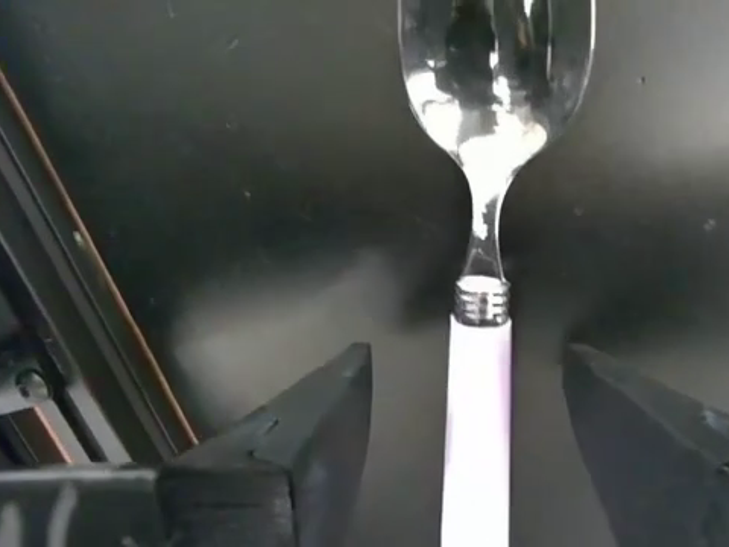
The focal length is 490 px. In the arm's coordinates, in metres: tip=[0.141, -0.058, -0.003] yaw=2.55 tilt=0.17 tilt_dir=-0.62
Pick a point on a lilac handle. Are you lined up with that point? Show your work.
Lilac handle: at (479, 362)
Spot straight below the gripper: (470, 363)
Gap right in the image ~ 0.002 m
Gap up in the image ~ 0.004 m
Image right, in the arm's axes = (cos(yaw), sin(yaw)) = (cos(2.55), sin(2.55)) = (-0.830, 0.558)
Image up, in the arm's axes = (-sin(yaw), cos(yaw)) = (-0.558, -0.830)
Move = gap right * image right + gap up * image up = 0.002 * (-0.830, 0.558) + 0.004 * (-0.558, -0.830) = (-0.004, -0.002) m
Target = tip + move = (0.141, -0.058) + (-0.004, -0.002) = (0.137, -0.060) m
Distance to move = sqrt((-0.004)**2 + (-0.002)**2) = 0.004 m
Lined up (within 0.02 m)? 0.004 < 0.02, so yes
